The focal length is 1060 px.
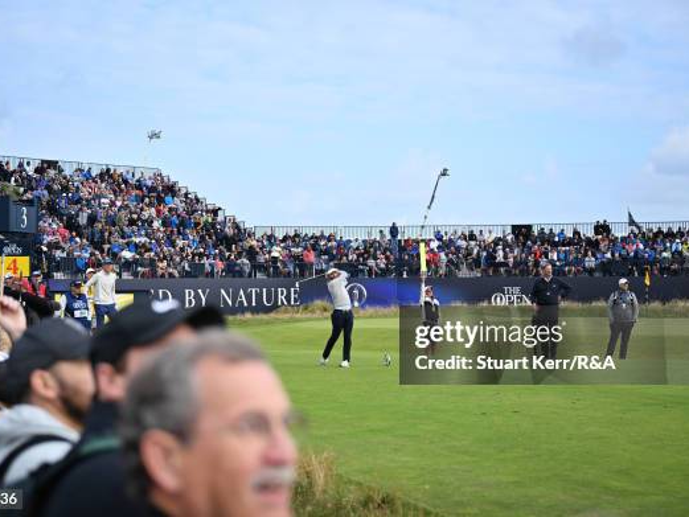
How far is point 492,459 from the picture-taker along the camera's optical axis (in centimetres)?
1205

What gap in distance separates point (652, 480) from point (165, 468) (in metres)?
9.60

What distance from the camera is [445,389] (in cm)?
1978

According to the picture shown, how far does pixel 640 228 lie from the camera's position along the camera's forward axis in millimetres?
59756

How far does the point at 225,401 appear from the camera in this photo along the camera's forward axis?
215 cm

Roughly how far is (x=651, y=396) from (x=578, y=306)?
25559mm

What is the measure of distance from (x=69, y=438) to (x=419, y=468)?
8265 millimetres

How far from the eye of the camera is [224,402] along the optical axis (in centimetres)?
215

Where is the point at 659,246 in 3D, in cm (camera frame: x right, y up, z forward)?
(1604, 61, 5440)

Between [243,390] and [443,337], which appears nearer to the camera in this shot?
[243,390]

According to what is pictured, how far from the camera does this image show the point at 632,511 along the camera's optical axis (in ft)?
31.6

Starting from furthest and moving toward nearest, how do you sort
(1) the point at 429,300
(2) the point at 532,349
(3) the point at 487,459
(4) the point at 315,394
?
(1) the point at 429,300 > (2) the point at 532,349 > (4) the point at 315,394 > (3) the point at 487,459

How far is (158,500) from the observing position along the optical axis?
7.37 ft

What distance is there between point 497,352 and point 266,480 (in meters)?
19.0

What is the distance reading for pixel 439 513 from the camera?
368 inches

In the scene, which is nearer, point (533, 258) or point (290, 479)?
point (290, 479)

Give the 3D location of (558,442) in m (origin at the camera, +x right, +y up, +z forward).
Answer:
(2.67, -2.29, 13.29)

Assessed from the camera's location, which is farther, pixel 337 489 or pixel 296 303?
pixel 296 303

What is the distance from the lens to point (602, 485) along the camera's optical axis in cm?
1064

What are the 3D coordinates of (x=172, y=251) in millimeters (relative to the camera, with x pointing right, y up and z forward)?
(-8085, 311, 49808)

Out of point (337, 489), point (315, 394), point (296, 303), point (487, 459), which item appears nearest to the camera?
point (337, 489)

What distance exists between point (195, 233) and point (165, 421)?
54.3 meters

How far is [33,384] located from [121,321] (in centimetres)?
69
